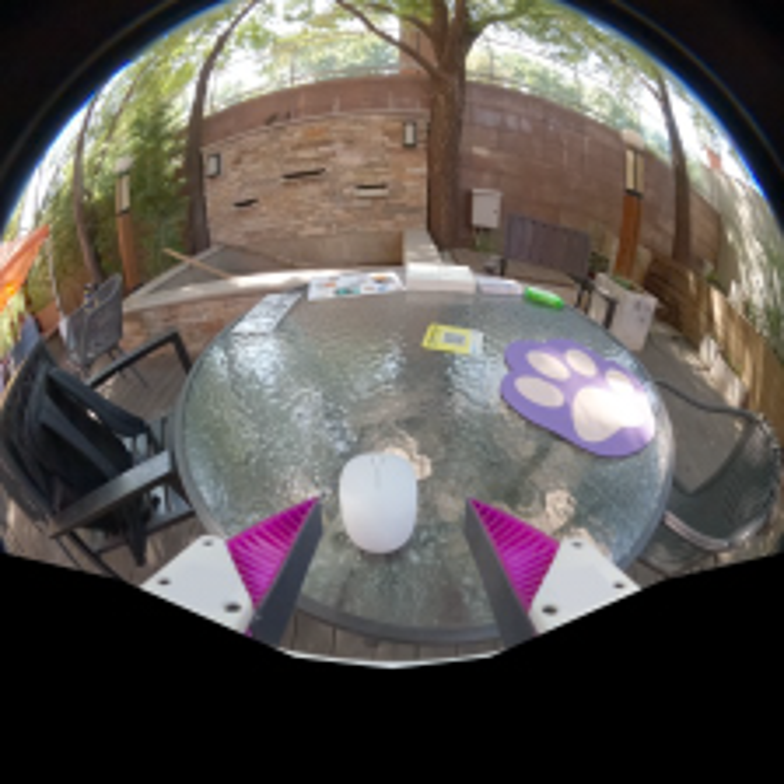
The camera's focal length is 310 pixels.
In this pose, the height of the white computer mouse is 30 millimetres.
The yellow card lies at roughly 480 millimetres from the camera.
